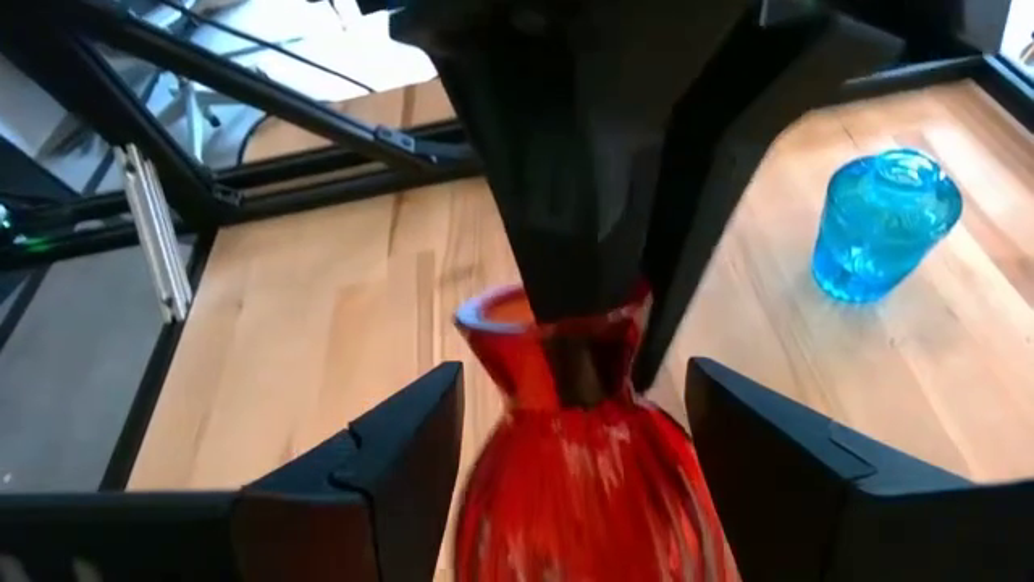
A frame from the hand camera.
[request] What's the teal vase at (881, 225)'s width?
[A] 102 mm
[B] 51 mm
[C] 13 mm
[D] 26 mm
[reply] A
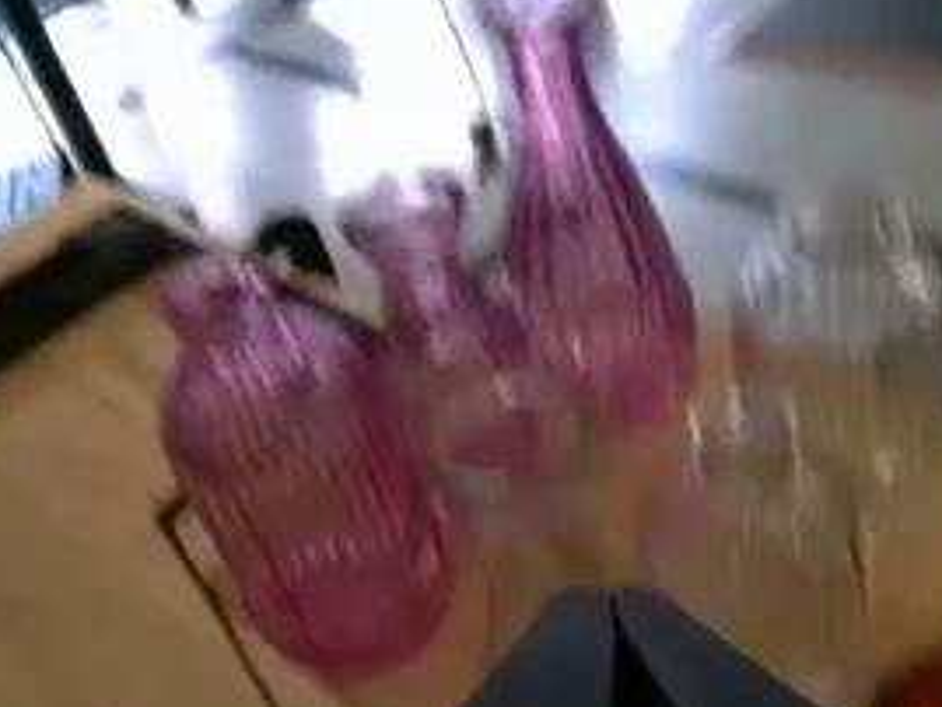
[request] What's the pink vases at (309, 488)'s width?
[A] 38 mm
[B] 14 mm
[C] 23 mm
[D] 64 mm
[reply] D
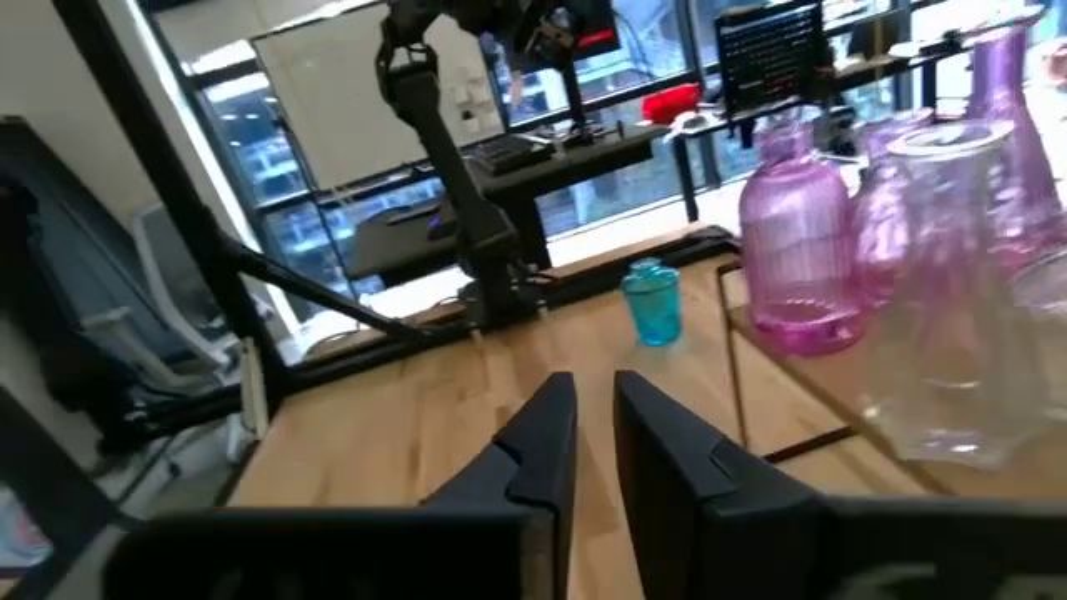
[request] What's the squat teal vase at (652, 307)'s width?
[A] 88 mm
[B] 42 mm
[C] 61 mm
[D] 129 mm
[reply] C
